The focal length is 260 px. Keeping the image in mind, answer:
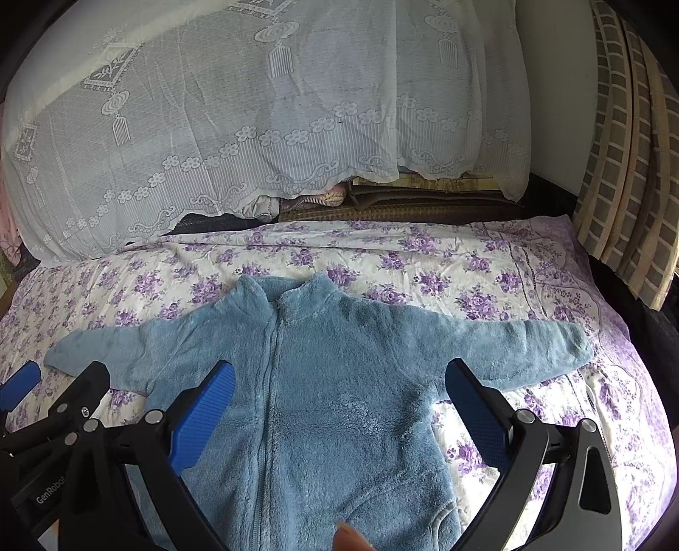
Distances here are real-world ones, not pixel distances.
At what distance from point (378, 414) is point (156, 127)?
29.61 inches

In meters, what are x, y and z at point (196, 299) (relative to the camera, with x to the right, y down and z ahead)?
(-0.261, 0.024, 0.417)

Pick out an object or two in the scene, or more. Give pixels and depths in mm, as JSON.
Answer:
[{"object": "bed", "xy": [467, 258], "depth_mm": 411}]

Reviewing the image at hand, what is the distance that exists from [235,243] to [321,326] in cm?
27.8

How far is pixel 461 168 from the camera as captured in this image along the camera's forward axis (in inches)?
22.39

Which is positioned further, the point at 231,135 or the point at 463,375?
the point at 231,135

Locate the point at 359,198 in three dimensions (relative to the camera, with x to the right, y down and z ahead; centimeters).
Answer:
(4.6, -21.7, 61.7)

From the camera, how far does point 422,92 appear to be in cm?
44.1

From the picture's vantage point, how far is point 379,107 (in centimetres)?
45.1

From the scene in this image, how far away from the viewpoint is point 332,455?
0.210 metres

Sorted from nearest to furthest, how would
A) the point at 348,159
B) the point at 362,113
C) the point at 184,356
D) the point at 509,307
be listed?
1. the point at 184,356
2. the point at 509,307
3. the point at 362,113
4. the point at 348,159

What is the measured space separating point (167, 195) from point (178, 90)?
0.284 metres

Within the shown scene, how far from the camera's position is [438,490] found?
169 mm

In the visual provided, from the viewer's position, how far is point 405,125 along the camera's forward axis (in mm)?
483

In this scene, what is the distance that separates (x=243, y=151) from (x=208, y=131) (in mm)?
111

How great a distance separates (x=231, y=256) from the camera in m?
0.467

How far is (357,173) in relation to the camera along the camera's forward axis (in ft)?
1.790
